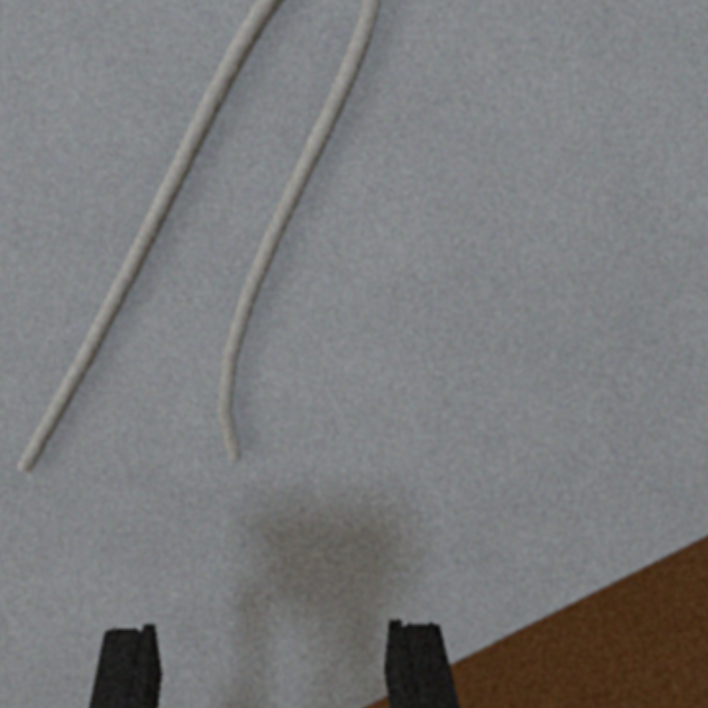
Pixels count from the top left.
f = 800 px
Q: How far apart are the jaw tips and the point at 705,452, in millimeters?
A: It's 225 millimeters.
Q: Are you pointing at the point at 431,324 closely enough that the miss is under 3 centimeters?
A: no
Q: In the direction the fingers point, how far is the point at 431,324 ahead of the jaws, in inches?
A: Estimated 5.8 inches.
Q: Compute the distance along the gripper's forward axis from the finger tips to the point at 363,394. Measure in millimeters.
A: Approx. 147 millimeters.
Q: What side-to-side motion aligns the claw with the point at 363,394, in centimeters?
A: 3.3 centimeters to the right, approximately.
